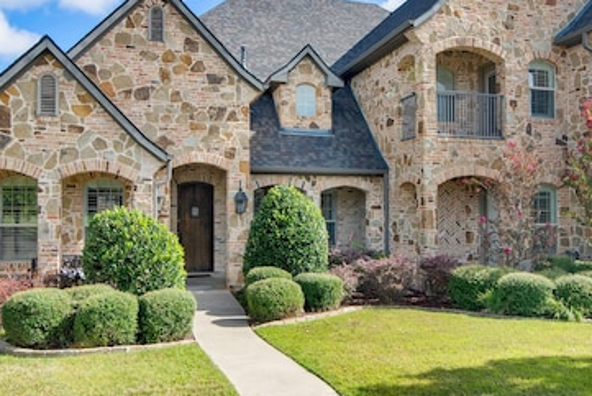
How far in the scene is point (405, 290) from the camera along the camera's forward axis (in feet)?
43.0

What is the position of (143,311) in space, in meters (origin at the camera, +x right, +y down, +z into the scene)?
(-2.39, 1.77, 8.75)

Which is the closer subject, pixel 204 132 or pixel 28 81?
pixel 28 81

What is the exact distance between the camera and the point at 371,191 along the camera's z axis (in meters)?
16.3

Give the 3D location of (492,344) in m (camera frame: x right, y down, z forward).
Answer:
(3.02, 2.23, 8.42)

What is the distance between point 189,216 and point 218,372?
29.7 ft

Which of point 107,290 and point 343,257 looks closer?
point 107,290

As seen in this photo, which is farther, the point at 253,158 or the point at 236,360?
the point at 253,158

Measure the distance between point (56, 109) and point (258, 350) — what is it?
7.16 metres

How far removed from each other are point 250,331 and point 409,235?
294 inches

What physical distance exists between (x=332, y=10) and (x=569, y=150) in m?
11.3

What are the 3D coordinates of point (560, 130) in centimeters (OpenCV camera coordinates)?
(786, -201, 1607)

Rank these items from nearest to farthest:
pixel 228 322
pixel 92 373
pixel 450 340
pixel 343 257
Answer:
pixel 92 373
pixel 450 340
pixel 228 322
pixel 343 257

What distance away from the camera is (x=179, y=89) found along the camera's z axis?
14128 mm

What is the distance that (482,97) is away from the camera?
16151 mm

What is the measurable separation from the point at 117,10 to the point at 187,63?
2093mm

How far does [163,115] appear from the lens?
46.1 feet

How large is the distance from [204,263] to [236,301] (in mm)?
3672

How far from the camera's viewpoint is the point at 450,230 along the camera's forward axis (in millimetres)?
16506

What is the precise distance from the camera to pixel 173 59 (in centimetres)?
1412

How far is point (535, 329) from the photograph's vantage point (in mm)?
9660

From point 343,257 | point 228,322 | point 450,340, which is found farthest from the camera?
point 343,257

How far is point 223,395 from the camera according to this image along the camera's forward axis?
625cm
